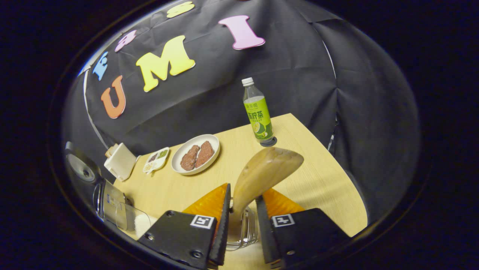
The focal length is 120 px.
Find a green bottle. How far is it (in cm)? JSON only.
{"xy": [257, 112], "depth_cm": 29.6}
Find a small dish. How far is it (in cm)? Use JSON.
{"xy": [156, 159], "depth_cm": 45.9}
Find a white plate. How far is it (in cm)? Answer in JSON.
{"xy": [195, 154], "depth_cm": 41.0}
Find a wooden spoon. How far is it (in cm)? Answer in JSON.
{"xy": [262, 176], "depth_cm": 7.4}
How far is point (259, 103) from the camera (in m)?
0.286
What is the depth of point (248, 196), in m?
0.084
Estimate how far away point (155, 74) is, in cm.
45.0
